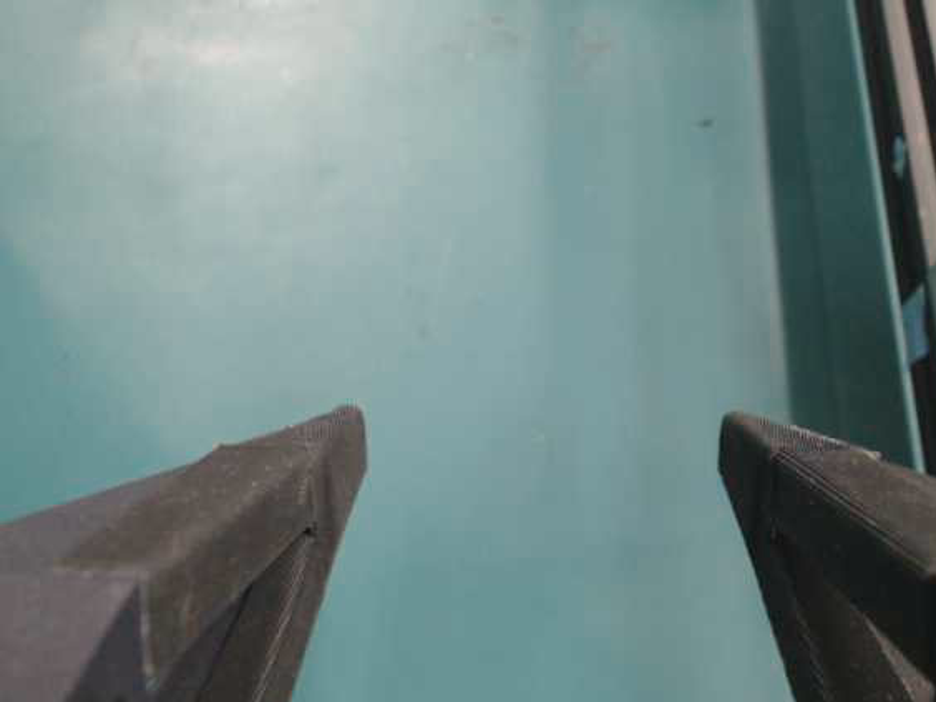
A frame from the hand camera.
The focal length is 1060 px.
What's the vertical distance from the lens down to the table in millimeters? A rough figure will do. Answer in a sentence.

It's 248 mm up.

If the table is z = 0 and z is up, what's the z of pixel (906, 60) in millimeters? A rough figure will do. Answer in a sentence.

Its height is 35 mm.

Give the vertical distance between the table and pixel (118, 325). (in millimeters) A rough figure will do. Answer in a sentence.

It's 0 mm up.

